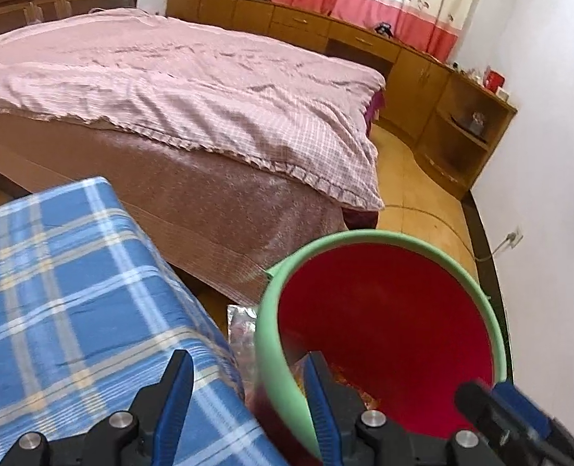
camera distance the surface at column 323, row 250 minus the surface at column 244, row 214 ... -33 cm
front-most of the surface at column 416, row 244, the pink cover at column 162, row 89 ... the surface at column 416, row 244
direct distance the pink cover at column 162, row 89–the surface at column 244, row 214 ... 39 cm
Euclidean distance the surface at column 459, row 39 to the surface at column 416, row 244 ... 309 cm
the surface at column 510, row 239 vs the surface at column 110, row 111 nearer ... the surface at column 110, row 111
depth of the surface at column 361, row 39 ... 236 cm
